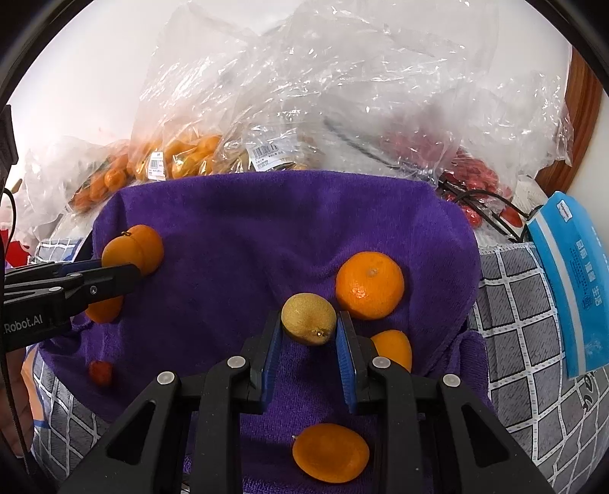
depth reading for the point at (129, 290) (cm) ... 11.6
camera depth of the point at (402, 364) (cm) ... 9.7
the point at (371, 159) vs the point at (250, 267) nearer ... point at (250, 267)
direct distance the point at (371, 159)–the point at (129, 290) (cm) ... 21.6
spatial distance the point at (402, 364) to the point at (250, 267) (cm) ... 11.7
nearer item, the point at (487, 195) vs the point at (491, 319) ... point at (491, 319)
